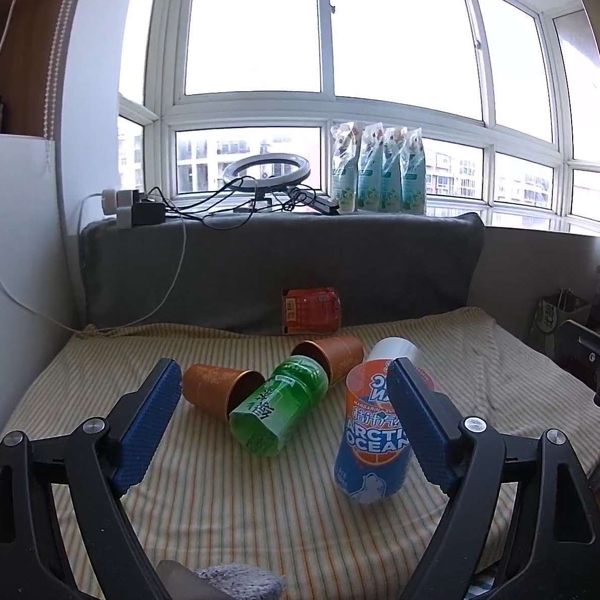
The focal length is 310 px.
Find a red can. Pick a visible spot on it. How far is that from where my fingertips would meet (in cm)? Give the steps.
Where the fingertips would meet: at (285, 360), depth ~ 13.1 cm
Red can: at (308, 310), depth ~ 51.8 cm
Ahead = object depth - fingertip depth = 51.8 - 13.1 = 38.7 cm
Right of the fingertips ~ 3.9 cm
Down from the fingertips ~ 1.8 cm
Distance = sqrt(ahead**2 + right**2 + down**2) = sqrt(38.7**2 + 3.9**2 + 1.8**2) = 38.9 cm
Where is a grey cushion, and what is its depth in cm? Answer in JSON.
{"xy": [390, 267], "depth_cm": 59.4}
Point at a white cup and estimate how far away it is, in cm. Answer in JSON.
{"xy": [392, 347], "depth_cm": 36.0}
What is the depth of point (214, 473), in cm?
26.0
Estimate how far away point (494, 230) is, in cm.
59.9
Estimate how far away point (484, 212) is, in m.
1.41
